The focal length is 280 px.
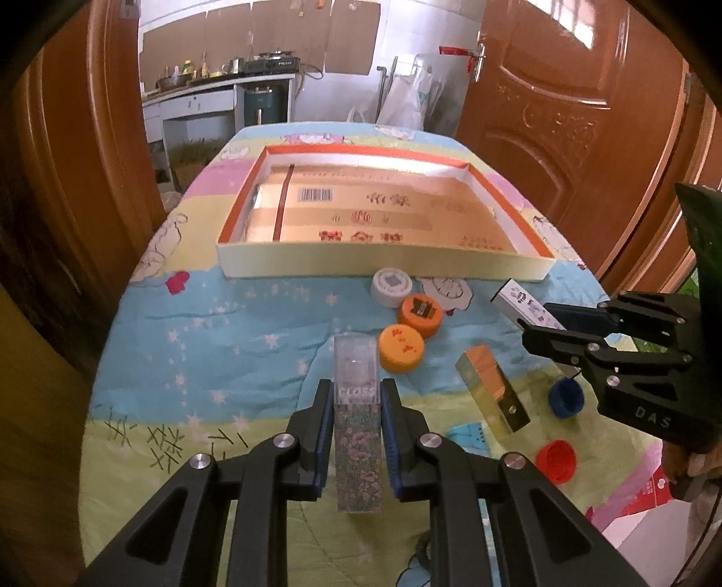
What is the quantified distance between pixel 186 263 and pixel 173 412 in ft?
0.425

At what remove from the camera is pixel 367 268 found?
20.7 cm

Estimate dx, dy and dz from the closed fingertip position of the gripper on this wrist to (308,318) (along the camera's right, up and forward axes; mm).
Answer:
(-33, 33, 53)

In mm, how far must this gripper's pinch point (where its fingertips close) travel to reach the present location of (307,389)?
37

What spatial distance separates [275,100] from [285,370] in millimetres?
1773

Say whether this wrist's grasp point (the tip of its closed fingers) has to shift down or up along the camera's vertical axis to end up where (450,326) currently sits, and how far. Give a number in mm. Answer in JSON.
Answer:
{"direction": "up", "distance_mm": 27}

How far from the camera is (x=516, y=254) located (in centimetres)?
20.8

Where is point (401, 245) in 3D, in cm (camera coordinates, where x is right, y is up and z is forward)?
(3.1, 5.0, 19.2)

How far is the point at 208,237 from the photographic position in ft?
0.728

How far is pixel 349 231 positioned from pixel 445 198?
153mm

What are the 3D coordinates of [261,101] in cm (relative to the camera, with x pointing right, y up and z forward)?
(-58.2, 129.3, 122.5)

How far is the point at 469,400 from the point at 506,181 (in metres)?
0.468

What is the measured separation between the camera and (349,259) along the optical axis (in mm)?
198

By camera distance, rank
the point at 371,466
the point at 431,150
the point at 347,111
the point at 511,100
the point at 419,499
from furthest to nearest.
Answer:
1. the point at 347,111
2. the point at 511,100
3. the point at 431,150
4. the point at 371,466
5. the point at 419,499

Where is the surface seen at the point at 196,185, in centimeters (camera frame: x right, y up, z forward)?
(-21.1, 17.0, 28.8)

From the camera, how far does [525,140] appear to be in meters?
0.597

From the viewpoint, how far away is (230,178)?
0.303m

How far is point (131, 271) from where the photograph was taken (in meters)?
0.192

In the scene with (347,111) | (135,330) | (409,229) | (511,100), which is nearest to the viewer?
(135,330)

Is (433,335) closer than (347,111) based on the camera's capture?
Yes

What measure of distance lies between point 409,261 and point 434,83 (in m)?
1.636

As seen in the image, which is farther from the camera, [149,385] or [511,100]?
[511,100]

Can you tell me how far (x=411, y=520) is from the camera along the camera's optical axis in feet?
0.366

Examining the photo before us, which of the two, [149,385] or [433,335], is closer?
[149,385]

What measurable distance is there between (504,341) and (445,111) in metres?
1.691

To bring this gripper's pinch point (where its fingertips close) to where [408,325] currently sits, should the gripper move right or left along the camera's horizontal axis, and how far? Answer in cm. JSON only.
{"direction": "right", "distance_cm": 3.3}

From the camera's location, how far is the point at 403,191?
308 mm
